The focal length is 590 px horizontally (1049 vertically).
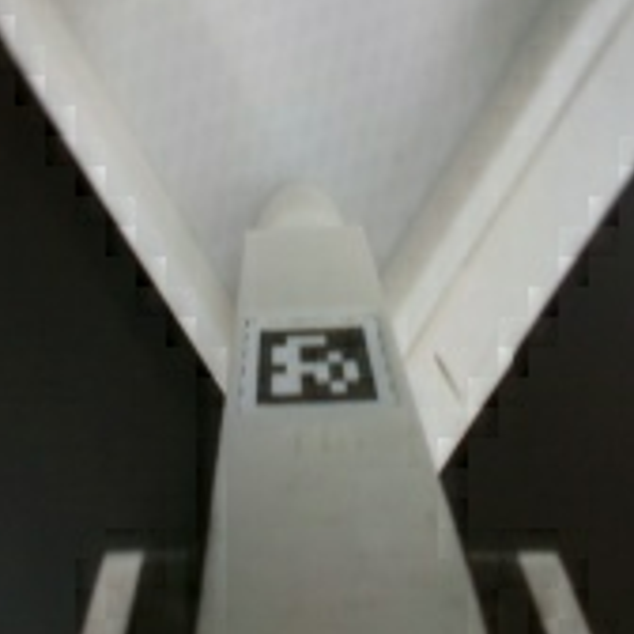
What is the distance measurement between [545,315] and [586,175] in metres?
0.04

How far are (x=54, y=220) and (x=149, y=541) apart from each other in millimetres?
69

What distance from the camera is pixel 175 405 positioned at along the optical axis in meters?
0.20

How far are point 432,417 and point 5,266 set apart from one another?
0.13m

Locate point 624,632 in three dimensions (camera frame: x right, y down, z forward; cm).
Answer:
(11.2, 6.5, 22.6)

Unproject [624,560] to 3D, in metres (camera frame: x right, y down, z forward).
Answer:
(0.110, 0.049, 0.222)

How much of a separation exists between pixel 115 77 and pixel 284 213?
57mm

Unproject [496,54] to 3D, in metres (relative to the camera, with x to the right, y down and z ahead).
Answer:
(0.056, -0.046, 0.188)

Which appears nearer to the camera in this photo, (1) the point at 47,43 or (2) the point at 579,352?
(1) the point at 47,43

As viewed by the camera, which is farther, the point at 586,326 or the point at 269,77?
the point at 586,326

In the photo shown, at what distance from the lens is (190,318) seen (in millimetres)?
164

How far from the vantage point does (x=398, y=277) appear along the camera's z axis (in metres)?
0.18

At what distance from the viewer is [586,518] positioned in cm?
21.7

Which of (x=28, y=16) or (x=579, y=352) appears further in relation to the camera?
(x=579, y=352)

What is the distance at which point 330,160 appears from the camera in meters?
0.19

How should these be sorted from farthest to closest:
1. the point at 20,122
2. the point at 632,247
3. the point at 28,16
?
1. the point at 632,247
2. the point at 20,122
3. the point at 28,16

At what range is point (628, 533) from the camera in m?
0.22

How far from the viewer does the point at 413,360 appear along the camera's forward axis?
0.17 metres

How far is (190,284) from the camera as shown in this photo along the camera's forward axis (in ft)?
0.54

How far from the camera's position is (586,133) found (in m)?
0.17

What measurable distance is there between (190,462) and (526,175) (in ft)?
0.39

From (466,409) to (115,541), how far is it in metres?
0.12

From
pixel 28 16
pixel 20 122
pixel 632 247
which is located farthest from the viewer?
pixel 632 247
